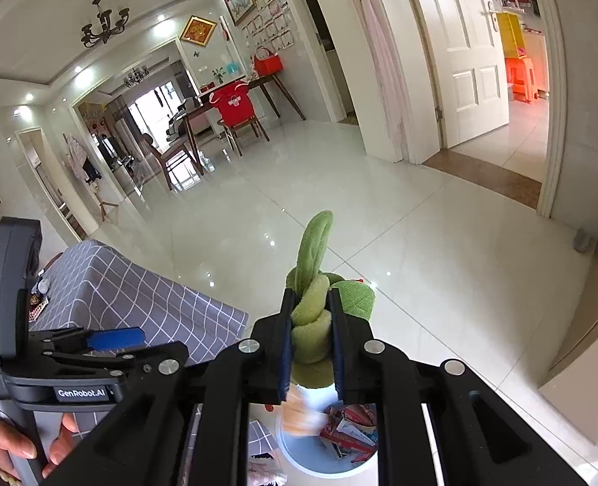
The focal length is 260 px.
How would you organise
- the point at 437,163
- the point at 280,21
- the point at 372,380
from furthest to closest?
the point at 280,21, the point at 437,163, the point at 372,380

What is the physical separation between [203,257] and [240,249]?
0.273 metres

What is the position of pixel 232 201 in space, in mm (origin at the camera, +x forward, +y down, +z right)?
(1903, -303, -495)

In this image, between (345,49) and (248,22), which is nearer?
(345,49)

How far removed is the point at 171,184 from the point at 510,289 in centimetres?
337.0

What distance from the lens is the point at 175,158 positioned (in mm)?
2961

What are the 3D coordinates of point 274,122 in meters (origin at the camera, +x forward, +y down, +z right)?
(3.361, -1.658, -0.359)

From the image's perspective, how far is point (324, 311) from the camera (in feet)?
0.358

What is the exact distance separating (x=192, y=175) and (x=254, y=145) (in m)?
0.812

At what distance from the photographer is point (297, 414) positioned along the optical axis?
20.44 inches

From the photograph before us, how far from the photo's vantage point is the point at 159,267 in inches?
63.56

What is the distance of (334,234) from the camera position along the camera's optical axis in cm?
123.0

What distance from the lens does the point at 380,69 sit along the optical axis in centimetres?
108.6

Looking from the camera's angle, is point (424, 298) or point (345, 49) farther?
point (345, 49)

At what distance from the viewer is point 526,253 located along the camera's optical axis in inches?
28.69

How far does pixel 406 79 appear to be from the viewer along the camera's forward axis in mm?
1078

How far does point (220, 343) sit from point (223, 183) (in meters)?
1.970

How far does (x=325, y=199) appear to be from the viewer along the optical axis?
58.01 inches

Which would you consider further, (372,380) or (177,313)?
(177,313)

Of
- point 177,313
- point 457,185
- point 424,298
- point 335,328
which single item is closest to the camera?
point 335,328

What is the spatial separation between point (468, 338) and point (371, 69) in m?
1.331

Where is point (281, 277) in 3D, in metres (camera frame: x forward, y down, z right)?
(1.155, 0.151, -0.076)

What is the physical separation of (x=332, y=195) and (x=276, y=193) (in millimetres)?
442
